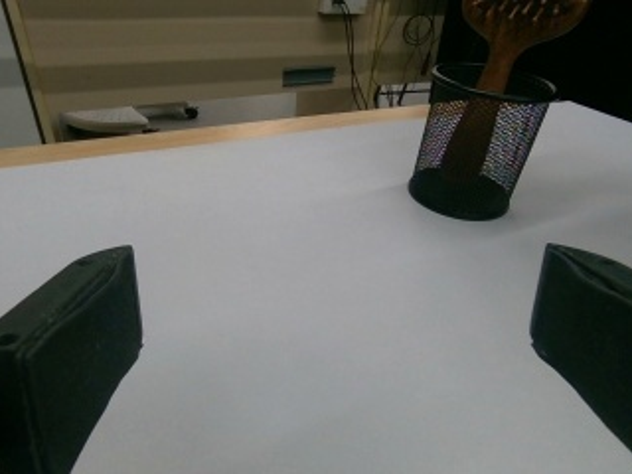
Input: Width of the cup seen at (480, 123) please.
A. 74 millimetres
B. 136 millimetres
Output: A.
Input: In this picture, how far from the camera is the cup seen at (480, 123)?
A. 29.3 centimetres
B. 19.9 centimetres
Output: A.
